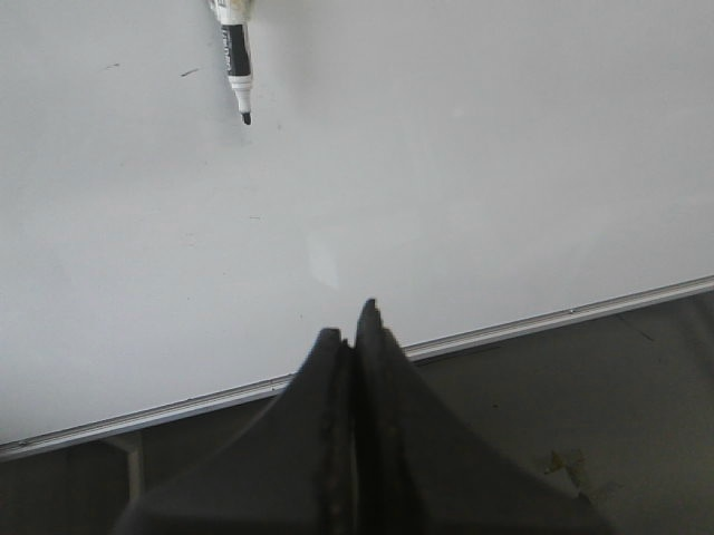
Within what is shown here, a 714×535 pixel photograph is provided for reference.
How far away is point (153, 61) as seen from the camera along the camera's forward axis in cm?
33.4

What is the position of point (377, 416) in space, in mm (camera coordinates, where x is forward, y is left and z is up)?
(88, -3, -28)

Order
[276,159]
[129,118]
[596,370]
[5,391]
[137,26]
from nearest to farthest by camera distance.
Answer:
[137,26] < [129,118] < [276,159] < [5,391] < [596,370]

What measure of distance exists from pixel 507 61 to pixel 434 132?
0.07 metres

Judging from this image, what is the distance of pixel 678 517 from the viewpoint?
3.411 ft

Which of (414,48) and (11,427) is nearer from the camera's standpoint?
(414,48)

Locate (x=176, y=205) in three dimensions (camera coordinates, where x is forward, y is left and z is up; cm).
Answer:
(38.0, 12.5, 2.6)

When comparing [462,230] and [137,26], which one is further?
[462,230]

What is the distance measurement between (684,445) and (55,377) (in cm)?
116.3

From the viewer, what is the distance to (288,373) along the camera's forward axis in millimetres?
472

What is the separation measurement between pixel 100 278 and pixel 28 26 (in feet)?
0.55

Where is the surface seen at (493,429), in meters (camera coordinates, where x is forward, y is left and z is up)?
(1.123, -0.277, -0.382)

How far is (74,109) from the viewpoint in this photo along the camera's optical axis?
0.34 meters

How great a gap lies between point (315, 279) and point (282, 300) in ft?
0.10

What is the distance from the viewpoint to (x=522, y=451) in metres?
1.10

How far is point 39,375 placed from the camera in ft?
1.38

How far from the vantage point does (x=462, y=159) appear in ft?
1.34

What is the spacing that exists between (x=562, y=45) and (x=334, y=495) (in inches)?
15.19

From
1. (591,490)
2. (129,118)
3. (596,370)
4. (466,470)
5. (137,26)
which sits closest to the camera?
(466,470)

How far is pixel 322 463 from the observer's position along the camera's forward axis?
0.07 metres

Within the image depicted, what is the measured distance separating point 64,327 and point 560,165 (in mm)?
392

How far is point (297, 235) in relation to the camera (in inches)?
16.15
